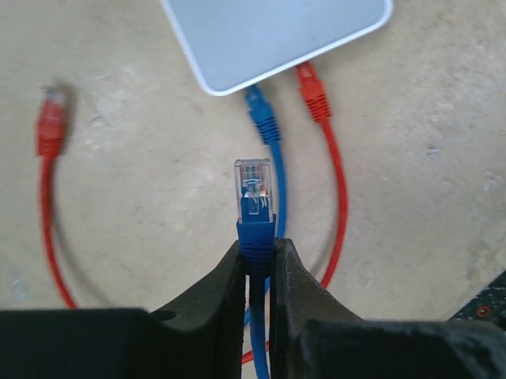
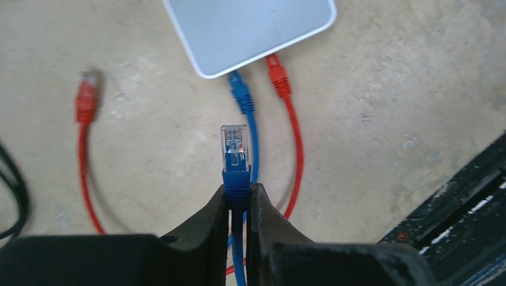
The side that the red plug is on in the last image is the left.
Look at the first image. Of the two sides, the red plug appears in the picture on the left.
